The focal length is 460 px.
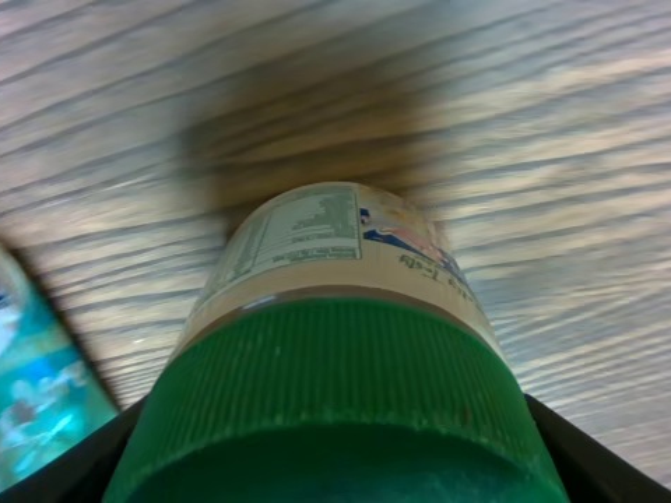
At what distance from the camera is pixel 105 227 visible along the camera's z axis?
129mm

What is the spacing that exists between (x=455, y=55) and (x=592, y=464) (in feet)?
0.302

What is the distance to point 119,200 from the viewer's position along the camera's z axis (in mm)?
126

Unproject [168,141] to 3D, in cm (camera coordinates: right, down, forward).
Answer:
(-4.3, -2.8, 11.9)

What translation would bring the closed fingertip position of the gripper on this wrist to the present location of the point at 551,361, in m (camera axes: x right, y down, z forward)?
(0.069, 0.003, 0.054)

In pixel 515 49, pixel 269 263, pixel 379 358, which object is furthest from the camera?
pixel 515 49

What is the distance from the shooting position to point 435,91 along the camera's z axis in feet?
0.371

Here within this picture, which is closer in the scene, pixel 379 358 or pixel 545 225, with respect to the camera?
pixel 379 358

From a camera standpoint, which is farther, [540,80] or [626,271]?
[626,271]

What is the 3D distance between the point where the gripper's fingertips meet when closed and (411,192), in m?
0.061

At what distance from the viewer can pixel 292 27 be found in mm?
107

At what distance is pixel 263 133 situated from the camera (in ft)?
0.387

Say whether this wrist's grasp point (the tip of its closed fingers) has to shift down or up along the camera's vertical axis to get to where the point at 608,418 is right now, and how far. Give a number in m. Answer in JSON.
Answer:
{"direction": "down", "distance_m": 0.027}

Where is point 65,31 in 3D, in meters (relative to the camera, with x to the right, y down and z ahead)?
(-0.063, -0.052, 0.108)

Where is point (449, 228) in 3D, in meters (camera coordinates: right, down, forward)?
(0.033, -0.007, 0.129)

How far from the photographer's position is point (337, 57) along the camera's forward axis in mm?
110

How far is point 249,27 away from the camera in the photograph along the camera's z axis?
0.107 metres

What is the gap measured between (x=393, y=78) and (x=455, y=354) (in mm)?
73

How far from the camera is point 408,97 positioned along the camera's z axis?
11.4 centimetres

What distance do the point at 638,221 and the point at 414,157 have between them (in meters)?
0.070

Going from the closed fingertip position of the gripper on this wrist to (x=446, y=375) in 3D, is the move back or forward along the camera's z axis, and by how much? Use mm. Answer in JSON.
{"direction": "back", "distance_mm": 32}

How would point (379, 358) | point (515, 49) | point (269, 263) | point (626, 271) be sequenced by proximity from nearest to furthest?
point (379, 358) < point (269, 263) < point (515, 49) < point (626, 271)

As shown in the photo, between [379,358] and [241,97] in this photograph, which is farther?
[241,97]

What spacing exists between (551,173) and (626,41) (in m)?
0.036

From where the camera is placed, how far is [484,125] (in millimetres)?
117

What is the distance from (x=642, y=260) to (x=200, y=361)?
13.2 centimetres

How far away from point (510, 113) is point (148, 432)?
10.7 centimetres
